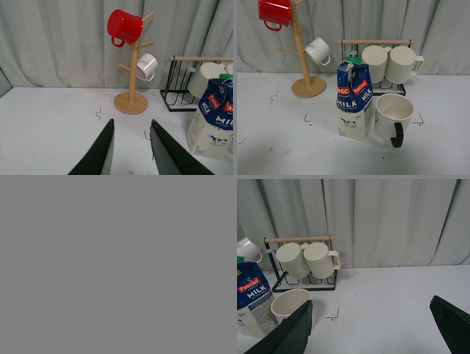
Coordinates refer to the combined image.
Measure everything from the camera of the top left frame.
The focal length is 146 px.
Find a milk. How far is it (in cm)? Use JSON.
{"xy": [213, 121], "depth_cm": 29.4}
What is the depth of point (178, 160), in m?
0.065
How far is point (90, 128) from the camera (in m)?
0.438
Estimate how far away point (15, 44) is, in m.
0.505
